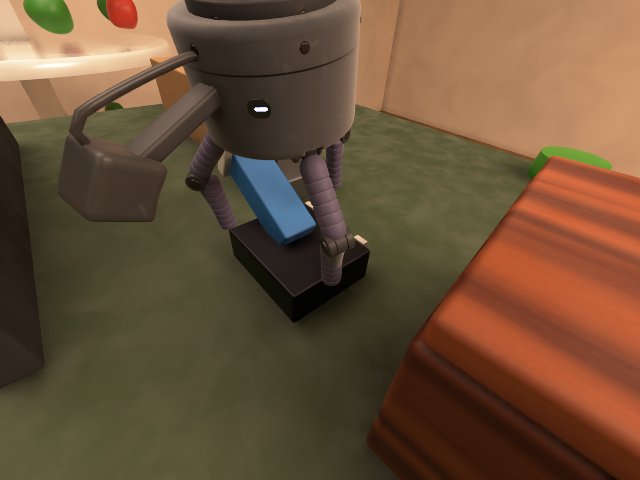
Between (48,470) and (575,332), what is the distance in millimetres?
290

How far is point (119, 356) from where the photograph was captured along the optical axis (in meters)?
0.23

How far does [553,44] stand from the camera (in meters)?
2.35

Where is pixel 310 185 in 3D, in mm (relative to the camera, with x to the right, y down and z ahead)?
(-5, -28, 143)

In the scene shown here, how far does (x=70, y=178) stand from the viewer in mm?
93

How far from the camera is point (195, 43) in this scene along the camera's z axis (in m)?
0.10

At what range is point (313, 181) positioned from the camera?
14.2cm

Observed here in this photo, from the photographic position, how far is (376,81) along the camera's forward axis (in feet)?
11.51

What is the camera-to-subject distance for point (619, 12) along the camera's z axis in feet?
6.66

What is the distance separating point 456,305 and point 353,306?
18.8 centimetres

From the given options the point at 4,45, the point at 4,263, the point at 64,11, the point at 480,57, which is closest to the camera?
the point at 4,263

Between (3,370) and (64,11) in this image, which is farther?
(64,11)

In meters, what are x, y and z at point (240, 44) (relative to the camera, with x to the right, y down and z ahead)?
(-0.028, -0.068, 0.098)

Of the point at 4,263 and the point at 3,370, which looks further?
the point at 4,263

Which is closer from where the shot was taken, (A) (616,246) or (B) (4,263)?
(A) (616,246)

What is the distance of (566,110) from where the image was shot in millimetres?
2444

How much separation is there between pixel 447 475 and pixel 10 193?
1.702 ft

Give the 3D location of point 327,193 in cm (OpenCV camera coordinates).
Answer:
(0.4, -2.4, 14.3)

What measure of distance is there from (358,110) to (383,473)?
0.84 metres

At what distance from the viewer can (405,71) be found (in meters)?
3.39

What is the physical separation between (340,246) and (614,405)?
0.11 meters

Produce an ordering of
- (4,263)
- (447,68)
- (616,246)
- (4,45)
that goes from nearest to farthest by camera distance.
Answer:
1. (616,246)
2. (4,263)
3. (4,45)
4. (447,68)

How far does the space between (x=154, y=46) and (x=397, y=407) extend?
1.28 metres
